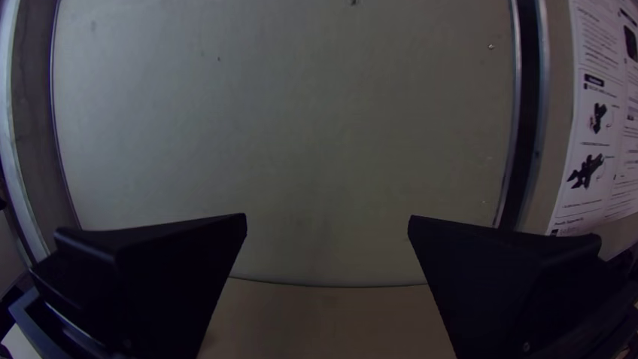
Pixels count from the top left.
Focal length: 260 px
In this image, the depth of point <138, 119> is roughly 55.1 centimeters.
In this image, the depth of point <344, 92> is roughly 48.5 centimeters.
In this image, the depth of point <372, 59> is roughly 45.6 centimeters.
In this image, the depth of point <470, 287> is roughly 6.4 centimeters.
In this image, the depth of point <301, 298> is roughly 59.4 centimeters.
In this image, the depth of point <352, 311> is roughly 54.7 centimeters.
